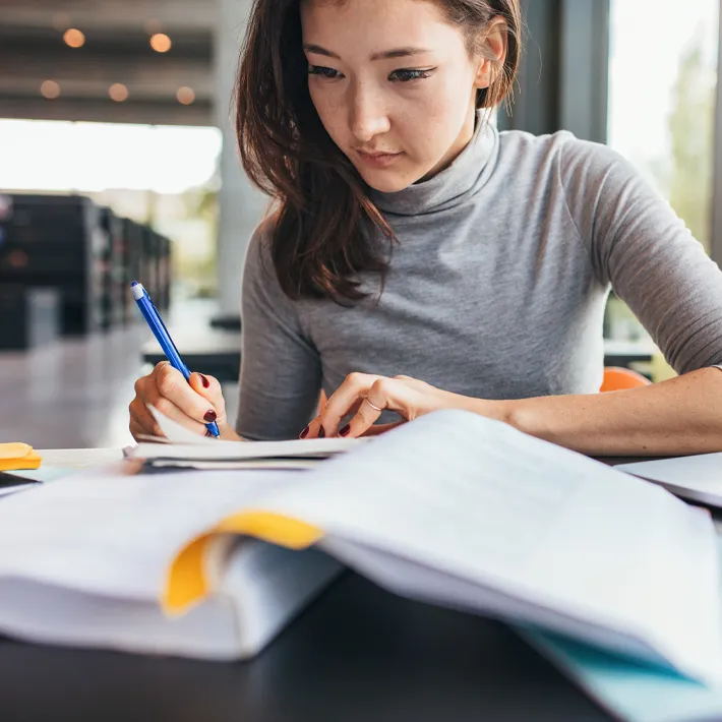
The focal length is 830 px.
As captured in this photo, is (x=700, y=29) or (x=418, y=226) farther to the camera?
(x=700, y=29)

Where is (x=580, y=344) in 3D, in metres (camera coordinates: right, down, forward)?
(0.31, -0.02, 1.19)

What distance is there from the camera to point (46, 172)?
14.8m

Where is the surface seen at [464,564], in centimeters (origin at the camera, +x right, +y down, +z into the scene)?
(4, 8, 31)

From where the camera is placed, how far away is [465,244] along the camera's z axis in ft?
3.84

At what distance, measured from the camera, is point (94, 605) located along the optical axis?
35 centimetres

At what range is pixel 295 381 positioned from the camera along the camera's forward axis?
1.25 metres

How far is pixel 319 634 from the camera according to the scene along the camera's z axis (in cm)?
36

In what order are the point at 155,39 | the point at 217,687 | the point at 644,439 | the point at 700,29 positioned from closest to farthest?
the point at 217,687 → the point at 644,439 → the point at 700,29 → the point at 155,39

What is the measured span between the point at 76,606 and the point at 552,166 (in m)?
0.99

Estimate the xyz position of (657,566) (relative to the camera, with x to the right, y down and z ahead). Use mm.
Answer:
(126, 88, 351)

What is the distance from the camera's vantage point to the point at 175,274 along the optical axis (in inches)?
727

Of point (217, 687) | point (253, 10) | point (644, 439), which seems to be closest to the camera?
point (217, 687)

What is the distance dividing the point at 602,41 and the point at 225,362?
1.77 metres

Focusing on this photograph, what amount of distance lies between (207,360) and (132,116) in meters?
15.3

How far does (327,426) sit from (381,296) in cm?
46

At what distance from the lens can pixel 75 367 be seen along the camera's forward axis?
644 cm

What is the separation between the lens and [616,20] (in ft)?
8.89

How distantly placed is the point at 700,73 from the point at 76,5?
9.18 meters

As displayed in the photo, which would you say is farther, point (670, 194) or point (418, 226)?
point (670, 194)

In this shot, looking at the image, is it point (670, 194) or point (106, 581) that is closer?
point (106, 581)

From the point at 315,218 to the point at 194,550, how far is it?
90cm

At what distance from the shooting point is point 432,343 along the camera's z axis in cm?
118
